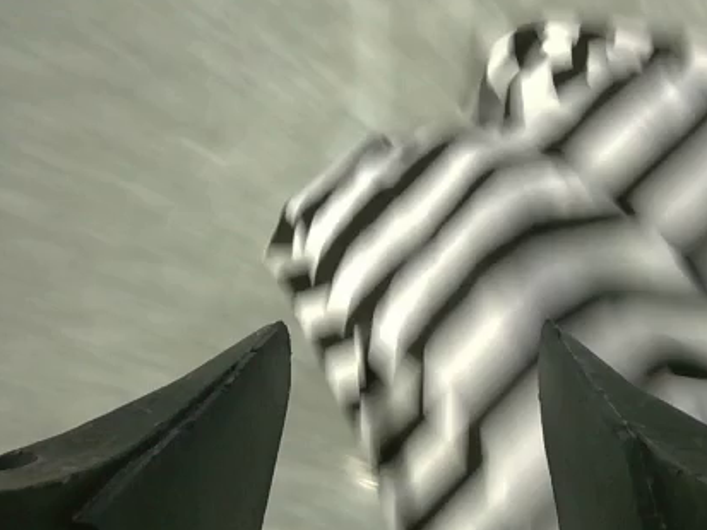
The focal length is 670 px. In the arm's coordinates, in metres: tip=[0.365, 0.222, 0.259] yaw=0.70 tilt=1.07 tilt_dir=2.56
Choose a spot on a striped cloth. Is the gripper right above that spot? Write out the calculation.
Striped cloth: at (644, 195)
Going straight down, the gripper lands at: (631, 344)
Gap right in the image ~ 0.010 m
Gap up in the image ~ 0.078 m
Image right, in the arm's axes = (cos(yaw), sin(yaw)) = (cos(0.70), sin(0.70)) = (0.765, 0.644)
Image up, in the arm's axes = (-sin(yaw), cos(yaw)) = (-0.644, 0.765)
Move = gap right * image right + gap up * image up = 0.010 * (0.765, 0.644) + 0.078 * (-0.644, 0.765) = (-0.043, 0.066) m
Goal = tip + move = (0.365, 0.222) + (-0.043, 0.066) = (0.322, 0.288) m
Length of the move = sqrt((-0.043)**2 + 0.066**2) = 0.079 m
Lined up (within 0.02 m)? 0.079 >= 0.02, so no
